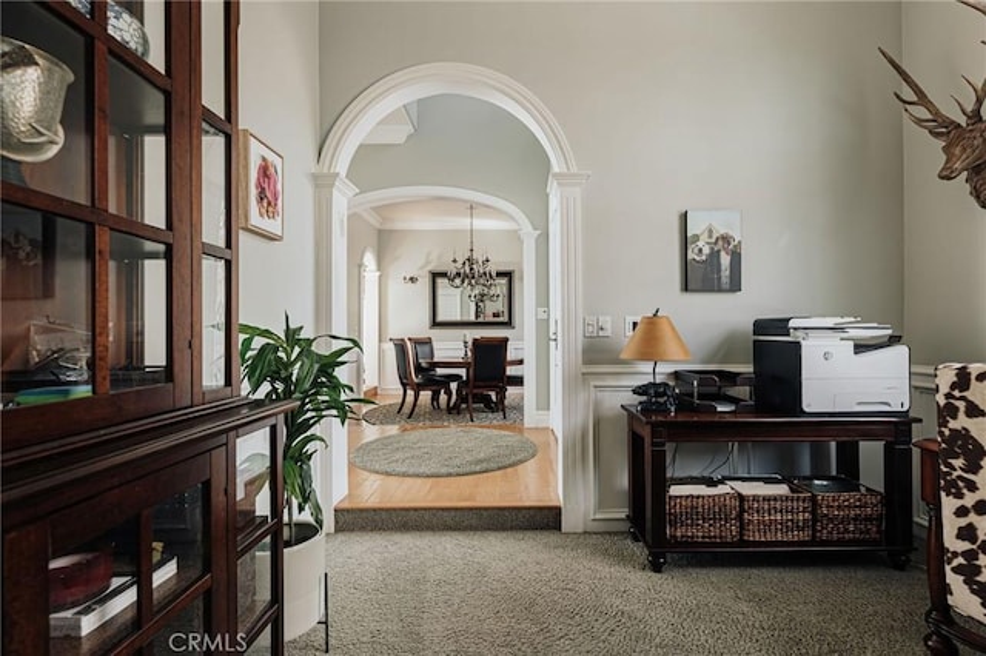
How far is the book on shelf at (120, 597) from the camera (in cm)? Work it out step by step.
Edge pixels: (50, 636), (176, 559)
True size ≈ 24.6 cm
Apparent size = √((176 - 50)² + (636 - 559)²) = 148 px
Focal length ≈ 510 px
Depth = focal length · true size / apparent size = 510 · 24.6 / 148 = 84.8 cm
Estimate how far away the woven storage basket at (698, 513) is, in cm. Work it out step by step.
Edge pixels: (666, 513), (740, 513)
True size ≈ 34.4 cm
Apparent size = 740 - 666 = 74 px
Depth = focal length · true size / apparent size = 510 · 34.4 / 74 = 237.1 cm
